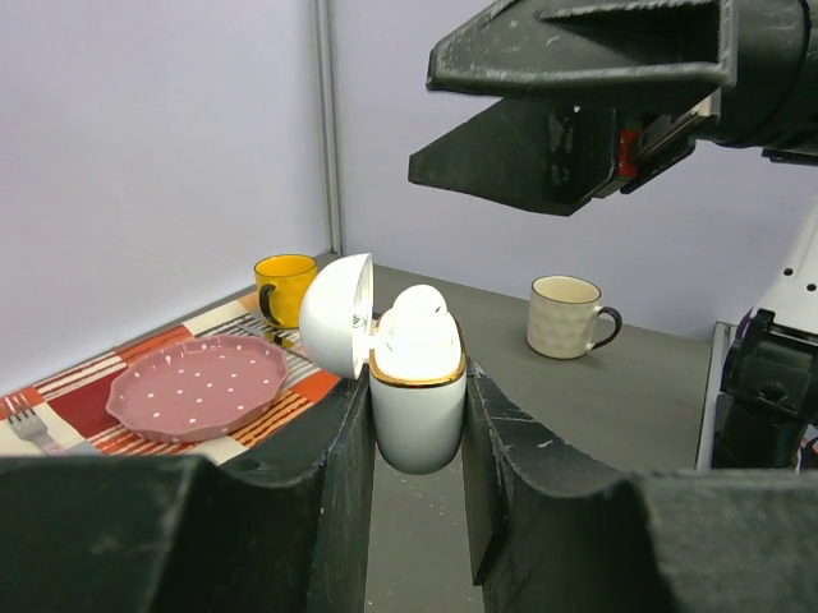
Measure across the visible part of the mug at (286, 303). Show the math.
Physical size ~ 11.5 cm
Edges: (286, 254), (286, 330)
Apparent size = 330 - 254 = 76 px
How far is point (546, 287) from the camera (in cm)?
67.7
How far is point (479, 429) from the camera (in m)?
0.095
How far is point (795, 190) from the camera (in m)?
0.638
